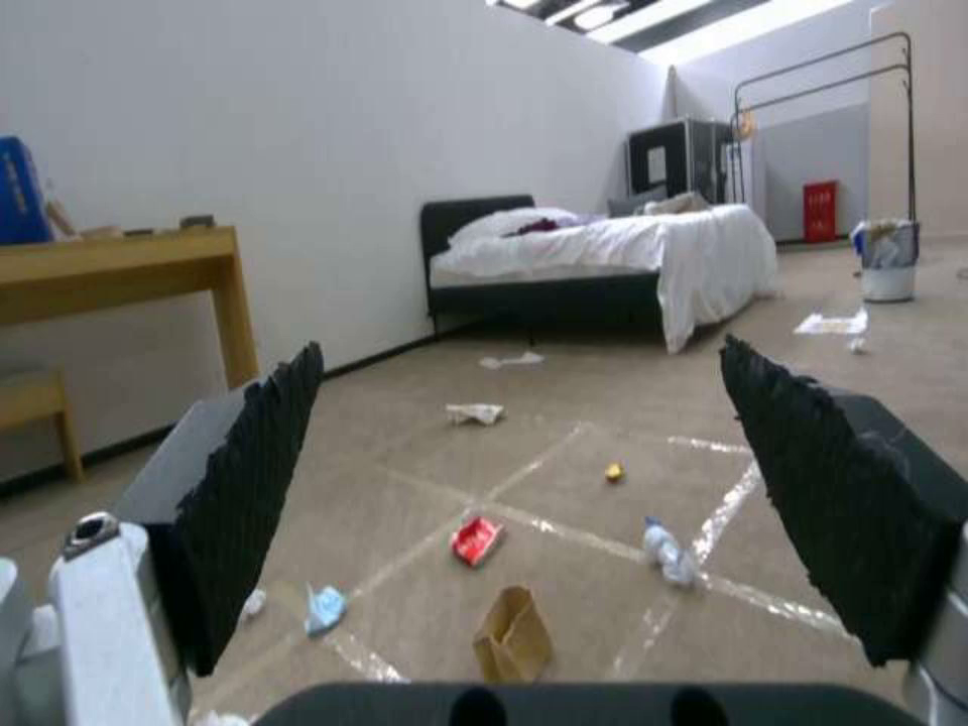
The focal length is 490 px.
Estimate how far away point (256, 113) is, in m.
2.859
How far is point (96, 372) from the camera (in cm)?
237.8
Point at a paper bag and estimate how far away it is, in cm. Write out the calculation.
Pixel: (514, 636)
Edge pixels: (474, 652), (544, 624)
Span in pixels = sqrt((544 - 474)^2 + (652 - 624)^2) = 75 px
True span: about 13.2 cm
Depth = focal length * true span / span in pixels = 490 * 13.2 / 75 = 86.2 cm
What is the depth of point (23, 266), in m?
1.909
